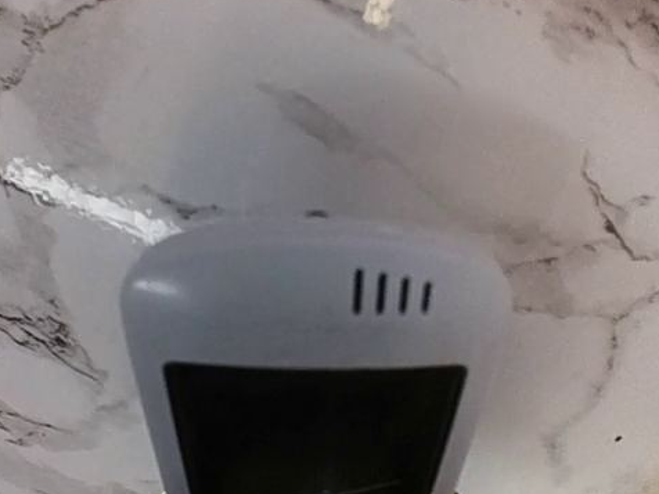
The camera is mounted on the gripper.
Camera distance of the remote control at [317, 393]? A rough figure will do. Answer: 5 cm
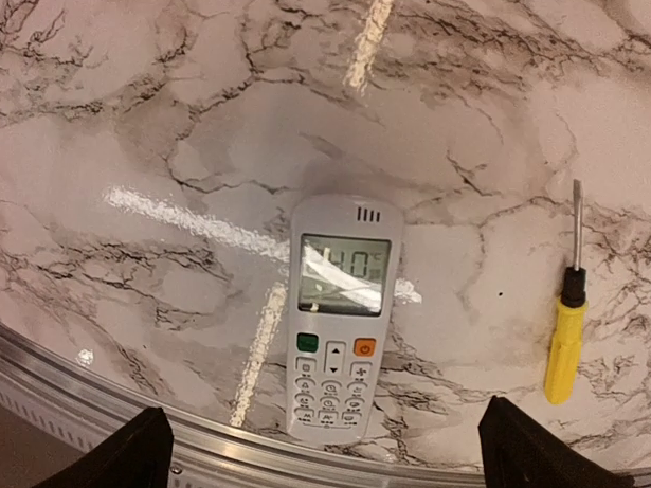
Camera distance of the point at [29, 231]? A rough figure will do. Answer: 17 cm
